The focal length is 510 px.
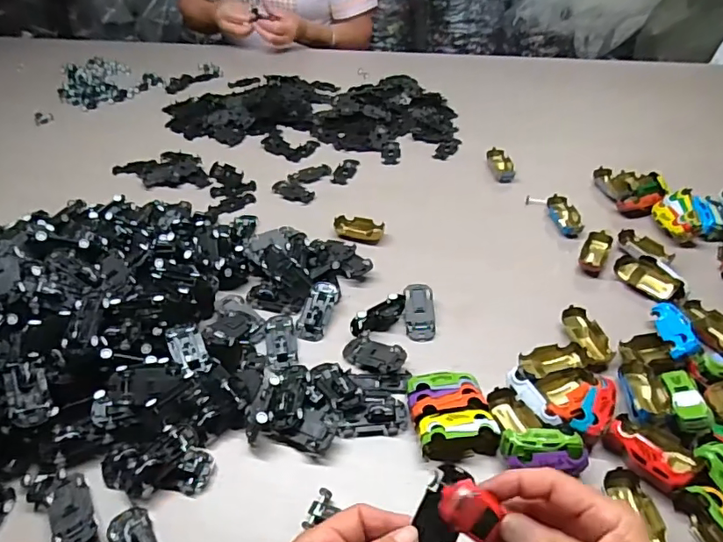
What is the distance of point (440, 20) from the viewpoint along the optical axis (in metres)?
2.111

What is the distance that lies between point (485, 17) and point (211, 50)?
139.8 cm

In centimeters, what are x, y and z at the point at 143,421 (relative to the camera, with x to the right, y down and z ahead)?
(-18.5, 12.7, 43.3)

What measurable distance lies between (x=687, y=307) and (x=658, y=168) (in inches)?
10.33

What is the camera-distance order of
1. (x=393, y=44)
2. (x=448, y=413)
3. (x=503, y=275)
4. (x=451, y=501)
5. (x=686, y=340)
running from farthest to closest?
(x=393, y=44), (x=503, y=275), (x=686, y=340), (x=448, y=413), (x=451, y=501)

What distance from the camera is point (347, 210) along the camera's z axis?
0.699m

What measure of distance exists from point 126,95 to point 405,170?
0.605 meters

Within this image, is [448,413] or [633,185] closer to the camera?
[448,413]

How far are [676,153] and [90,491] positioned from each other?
82.6 centimetres

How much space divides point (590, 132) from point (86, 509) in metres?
0.812

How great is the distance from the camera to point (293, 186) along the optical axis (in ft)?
2.377

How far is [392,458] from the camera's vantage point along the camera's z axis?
0.431 metres

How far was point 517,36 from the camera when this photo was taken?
2.076 m

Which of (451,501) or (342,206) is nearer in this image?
(451,501)

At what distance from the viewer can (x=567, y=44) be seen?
205.2 centimetres

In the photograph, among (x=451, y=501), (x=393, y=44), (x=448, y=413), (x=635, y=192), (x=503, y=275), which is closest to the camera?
(x=451, y=501)

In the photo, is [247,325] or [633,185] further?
[633,185]

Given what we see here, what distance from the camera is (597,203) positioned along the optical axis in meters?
0.679

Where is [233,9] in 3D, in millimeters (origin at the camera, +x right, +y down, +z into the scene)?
(-278, -571, 1114)

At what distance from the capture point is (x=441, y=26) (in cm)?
212.3

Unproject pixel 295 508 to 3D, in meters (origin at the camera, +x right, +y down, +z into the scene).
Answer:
(-0.052, 0.187, 0.403)

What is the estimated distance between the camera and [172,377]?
452 mm

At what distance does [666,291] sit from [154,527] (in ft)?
1.772
